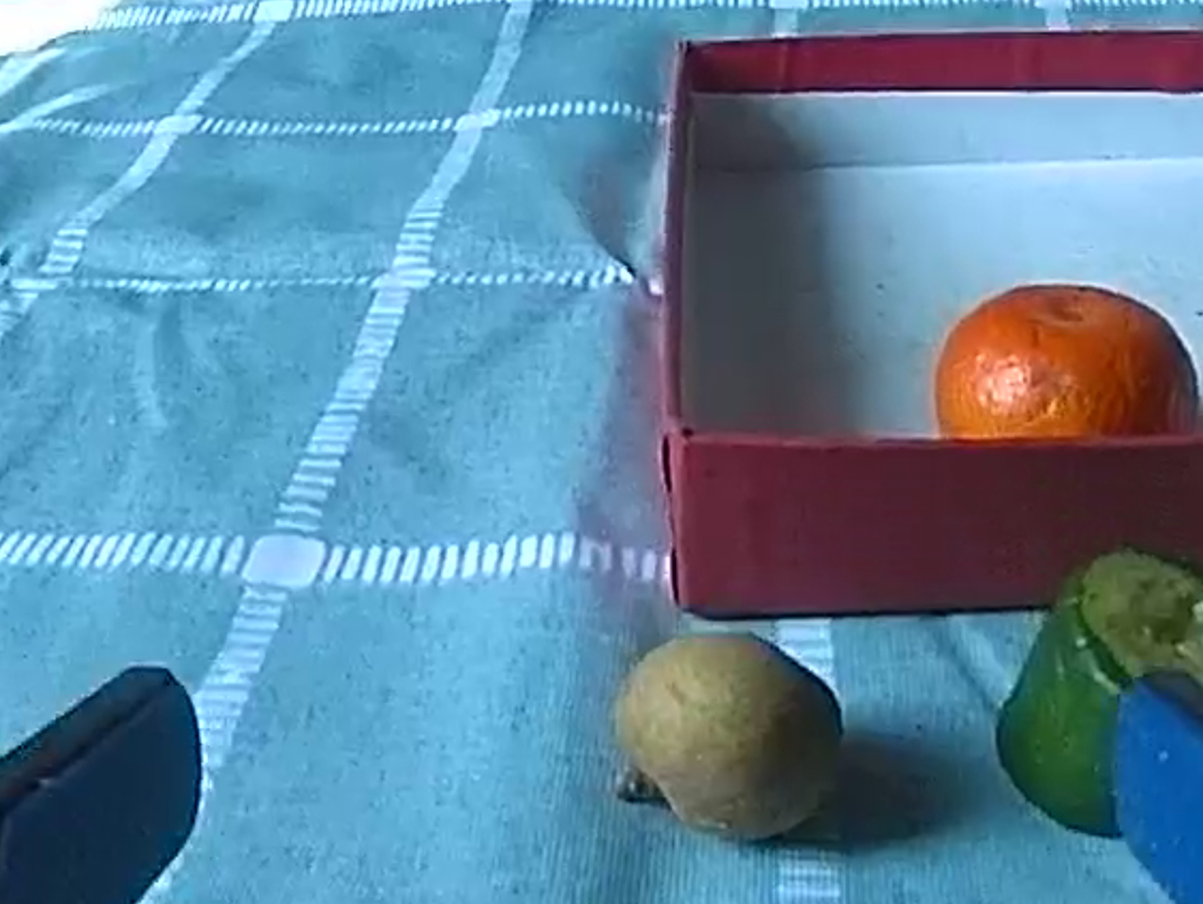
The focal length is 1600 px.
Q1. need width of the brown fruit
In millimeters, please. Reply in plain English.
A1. The brown fruit: about 31 millimeters.

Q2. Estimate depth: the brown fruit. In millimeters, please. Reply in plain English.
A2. That's 197 millimeters.

